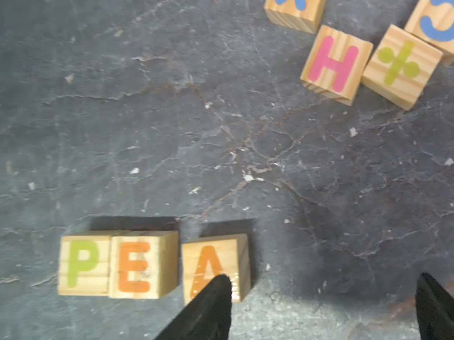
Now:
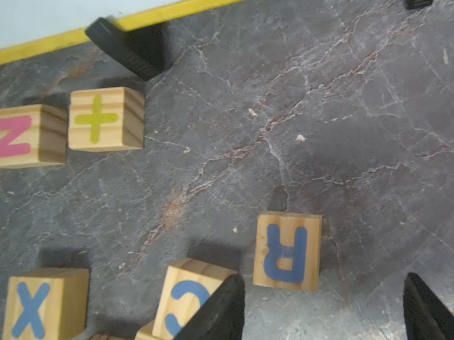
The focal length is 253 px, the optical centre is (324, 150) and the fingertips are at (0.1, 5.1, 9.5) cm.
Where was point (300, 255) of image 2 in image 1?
out of view
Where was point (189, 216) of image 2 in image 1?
out of view
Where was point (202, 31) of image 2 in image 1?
out of view
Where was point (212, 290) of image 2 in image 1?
out of view
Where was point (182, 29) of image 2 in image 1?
out of view
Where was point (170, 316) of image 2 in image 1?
[426, 18]
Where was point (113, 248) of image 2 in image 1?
out of view
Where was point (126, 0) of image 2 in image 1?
out of view
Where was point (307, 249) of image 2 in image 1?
out of view
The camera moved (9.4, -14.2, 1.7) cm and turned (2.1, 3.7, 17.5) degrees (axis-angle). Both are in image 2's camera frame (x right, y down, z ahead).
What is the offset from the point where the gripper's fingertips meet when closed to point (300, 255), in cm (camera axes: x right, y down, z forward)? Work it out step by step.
In image 1: out of view, so can't triangulate
Depth by eye ≈ 11.6 cm
Right of the camera ≈ -1.1 cm
Down from the camera ≈ 4.5 cm
Offset = (right, down, depth) − fingertips = (-1.1, 4.5, 11.6) − (0.1, 5.1, 9.5) = (-1.2, -0.6, 2.1) cm
Would closing now pinch that exact spot? no
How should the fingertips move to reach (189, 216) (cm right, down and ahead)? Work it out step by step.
In image 1: out of view, so can't triangulate
Depth by eye ≈ 13.6 cm
Right of the camera ≈ -7.3 cm
Down from the camera ≈ 3.3 cm
Offset = (right, down, depth) − fingertips = (-7.3, 3.3, 13.6) − (0.1, 5.1, 9.5) = (-7.4, -1.8, 4.1) cm
Would closing now pinch that exact spot? no
